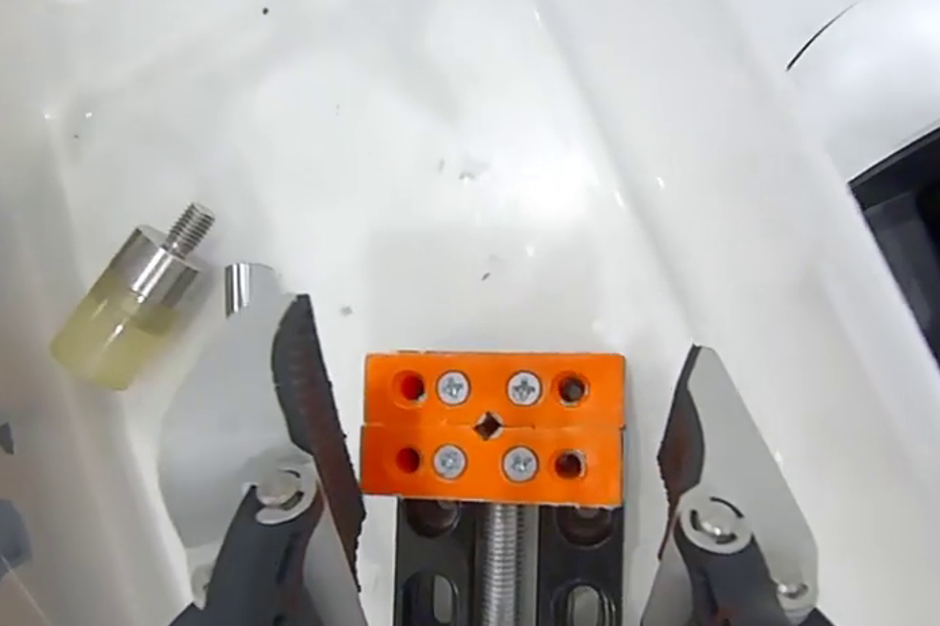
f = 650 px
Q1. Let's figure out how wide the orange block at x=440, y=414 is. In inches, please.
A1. 1.2 in

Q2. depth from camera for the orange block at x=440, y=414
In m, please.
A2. 0.133 m

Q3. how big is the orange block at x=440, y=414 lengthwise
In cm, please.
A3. 5.3 cm

